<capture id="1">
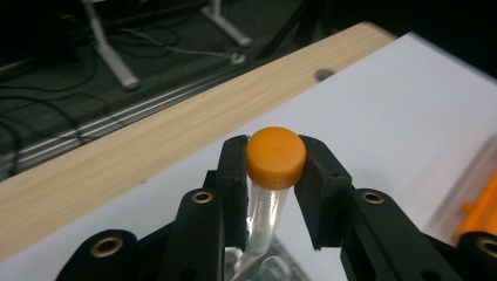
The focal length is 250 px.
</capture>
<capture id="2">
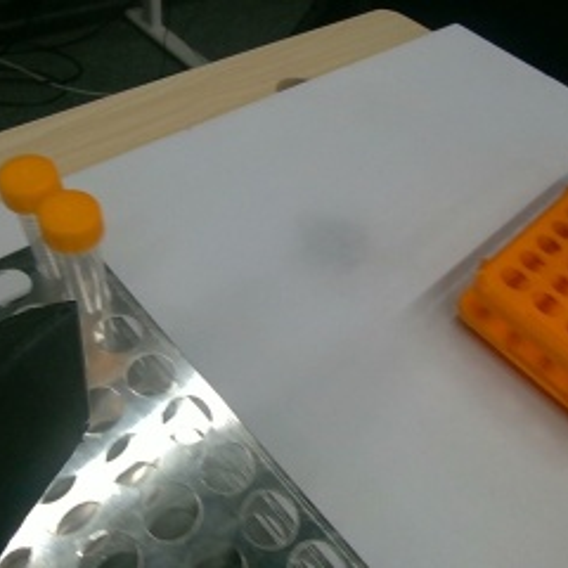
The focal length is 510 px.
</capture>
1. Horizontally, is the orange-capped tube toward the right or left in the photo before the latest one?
right
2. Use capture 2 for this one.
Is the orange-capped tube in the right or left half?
left
